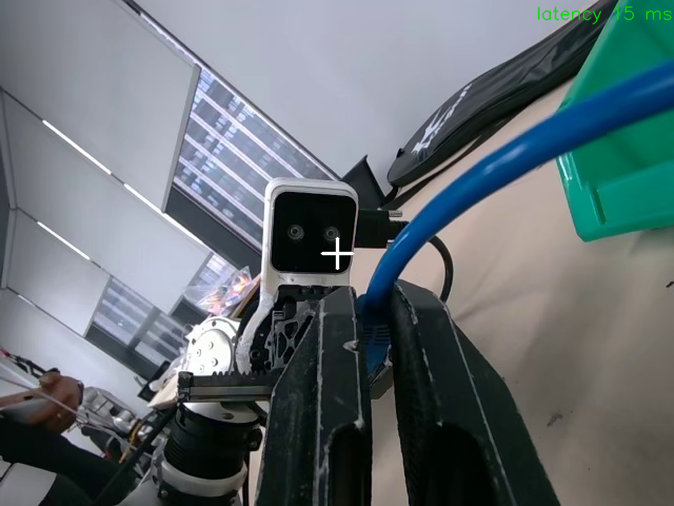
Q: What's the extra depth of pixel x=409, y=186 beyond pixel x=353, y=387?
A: 63.1 centimeters
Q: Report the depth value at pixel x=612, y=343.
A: 18.6 centimeters
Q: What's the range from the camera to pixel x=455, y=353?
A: 6.6 centimeters
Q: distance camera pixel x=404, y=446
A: 6.8 centimeters
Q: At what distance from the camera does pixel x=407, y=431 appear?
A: 6.6 centimeters
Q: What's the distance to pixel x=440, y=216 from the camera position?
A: 6.7 centimeters
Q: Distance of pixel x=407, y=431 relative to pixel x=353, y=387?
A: 1.4 centimeters
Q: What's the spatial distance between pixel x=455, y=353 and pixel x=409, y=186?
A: 64.8 centimeters
